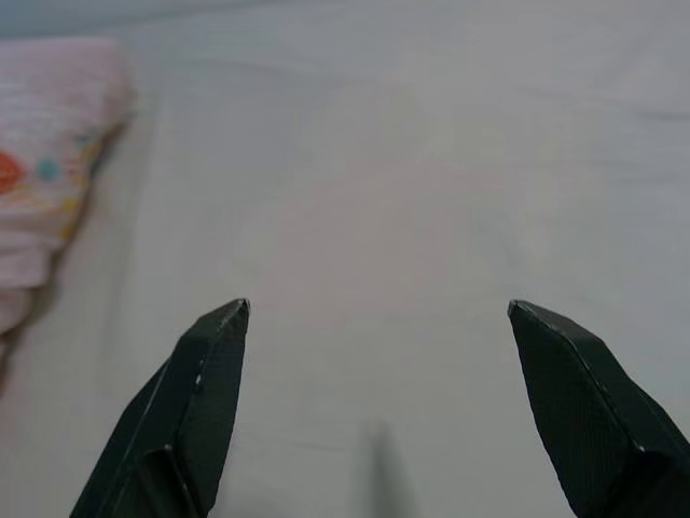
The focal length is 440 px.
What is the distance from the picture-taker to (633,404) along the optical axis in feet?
0.23

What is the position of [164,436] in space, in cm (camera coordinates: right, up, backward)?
(-2.7, -2.8, -6.6)

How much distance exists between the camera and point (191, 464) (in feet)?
0.23

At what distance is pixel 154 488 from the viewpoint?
6.5cm

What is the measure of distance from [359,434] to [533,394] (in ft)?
0.41

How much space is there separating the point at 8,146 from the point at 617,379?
0.44 m

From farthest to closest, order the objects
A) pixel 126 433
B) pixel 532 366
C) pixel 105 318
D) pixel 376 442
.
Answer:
pixel 105 318 → pixel 376 442 → pixel 532 366 → pixel 126 433

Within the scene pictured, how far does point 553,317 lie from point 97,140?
458mm

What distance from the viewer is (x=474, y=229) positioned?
0.998ft

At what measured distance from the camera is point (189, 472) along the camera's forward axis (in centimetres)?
6.9

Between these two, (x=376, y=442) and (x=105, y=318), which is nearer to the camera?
(x=376, y=442)

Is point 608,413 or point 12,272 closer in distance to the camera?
point 608,413

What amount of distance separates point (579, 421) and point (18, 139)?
1.457 feet

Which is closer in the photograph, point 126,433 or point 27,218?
point 126,433

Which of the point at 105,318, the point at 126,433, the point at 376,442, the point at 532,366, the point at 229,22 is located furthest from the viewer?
the point at 229,22

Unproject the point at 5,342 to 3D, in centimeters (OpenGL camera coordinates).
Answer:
(-23.6, -6.1, -30.3)

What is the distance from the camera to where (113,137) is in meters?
0.44

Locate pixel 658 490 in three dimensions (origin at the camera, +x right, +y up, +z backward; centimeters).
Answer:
(4.7, -3.5, -6.5)

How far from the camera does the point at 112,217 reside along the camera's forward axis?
1.221 ft

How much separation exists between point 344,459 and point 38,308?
0.26 metres

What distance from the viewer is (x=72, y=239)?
1.206 feet

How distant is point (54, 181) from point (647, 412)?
432 millimetres

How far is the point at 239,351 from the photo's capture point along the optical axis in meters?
0.10
